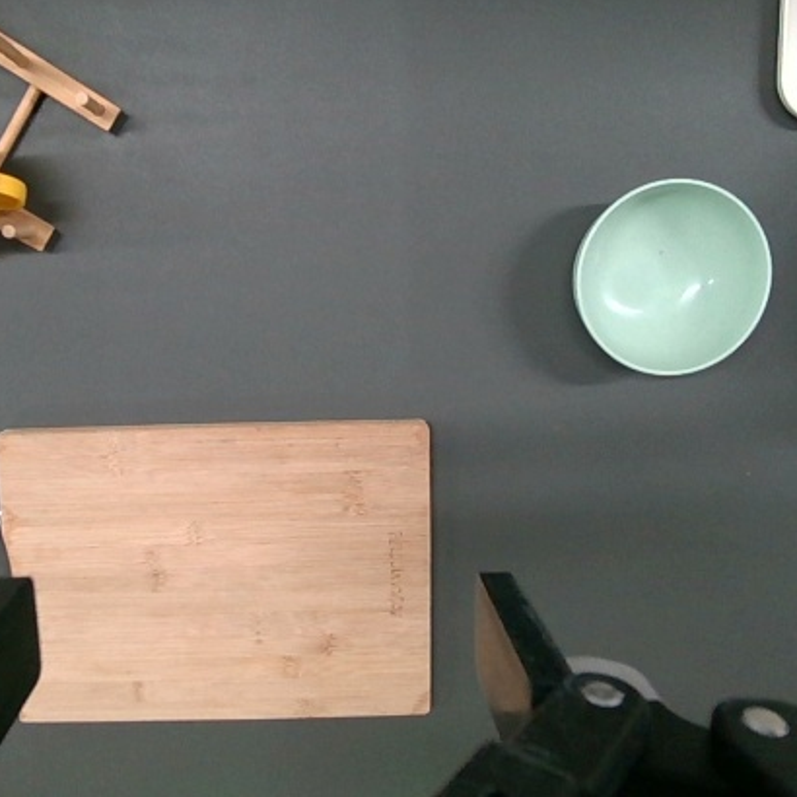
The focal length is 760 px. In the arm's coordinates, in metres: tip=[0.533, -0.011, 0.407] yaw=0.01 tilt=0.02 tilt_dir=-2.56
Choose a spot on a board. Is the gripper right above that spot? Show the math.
Board: at (214, 564)
Spot straight below the gripper: (303, 366)
Gap right in the image ≈ -0.072 m
Gap up in the image ≈ -0.154 m
Image right, in the arm's axes = (cos(yaw), sin(yaw)) = (cos(0.01), sin(0.01)) = (1.000, 0.010)
Image up, in the arm's axes = (-sin(yaw), cos(yaw)) = (-0.010, 1.000)
Move = gap right · image right + gap up · image up = -0.072 · (1.000, 0.010) + (-0.154) · (-0.010, 1.000) = (-0.070, -0.155) m
Goal = tip + move = (0.533, -0.011) + (-0.070, -0.155) = (0.463, -0.166) m
Distance to move = √((-0.070)² + (-0.155)²) = 0.170 m
Lined up (within 0.02 m)? 0.170 ≥ 0.02, so no
